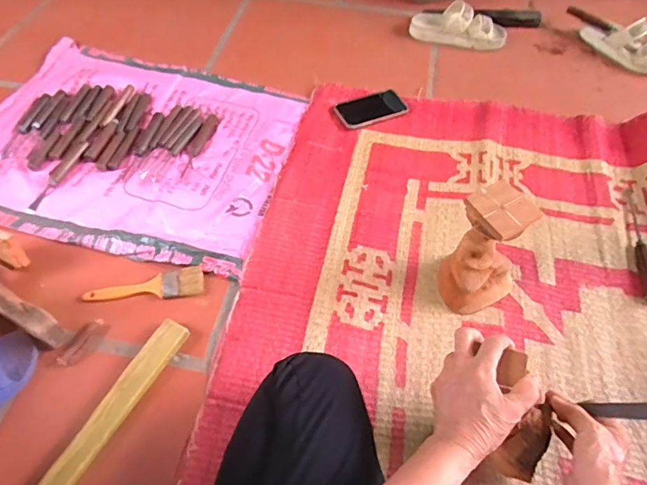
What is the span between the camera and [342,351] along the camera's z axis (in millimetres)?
696

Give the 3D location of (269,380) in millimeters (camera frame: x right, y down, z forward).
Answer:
(-65, 163, 564)

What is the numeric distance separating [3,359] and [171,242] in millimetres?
278

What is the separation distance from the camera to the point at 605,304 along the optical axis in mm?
750

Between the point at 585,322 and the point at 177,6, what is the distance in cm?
110.5

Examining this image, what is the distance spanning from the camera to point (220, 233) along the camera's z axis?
31.41 inches

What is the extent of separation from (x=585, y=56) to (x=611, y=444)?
892mm

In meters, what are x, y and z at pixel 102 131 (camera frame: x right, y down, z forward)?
(-0.427, -0.215, 0.896)

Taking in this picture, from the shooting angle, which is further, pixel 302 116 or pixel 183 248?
pixel 302 116

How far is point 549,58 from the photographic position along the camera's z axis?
1.084 m

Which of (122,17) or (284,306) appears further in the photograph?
(122,17)

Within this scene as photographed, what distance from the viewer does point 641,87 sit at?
1.015m

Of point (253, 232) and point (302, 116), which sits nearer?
point (253, 232)

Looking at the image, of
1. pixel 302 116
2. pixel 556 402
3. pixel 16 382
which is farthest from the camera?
pixel 302 116

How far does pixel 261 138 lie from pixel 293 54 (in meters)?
0.261

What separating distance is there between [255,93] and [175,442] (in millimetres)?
690

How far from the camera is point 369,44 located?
1.121 meters

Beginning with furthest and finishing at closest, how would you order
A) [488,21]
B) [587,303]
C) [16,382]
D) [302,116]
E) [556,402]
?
[488,21], [302,116], [587,303], [16,382], [556,402]

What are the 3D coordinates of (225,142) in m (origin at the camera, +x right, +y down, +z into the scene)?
(-0.190, -0.195, 0.906)

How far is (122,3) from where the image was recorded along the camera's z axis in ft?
3.695

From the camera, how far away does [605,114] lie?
3.357 feet

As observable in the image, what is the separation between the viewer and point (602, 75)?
3.446 feet

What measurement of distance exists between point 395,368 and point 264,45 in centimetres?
76.7
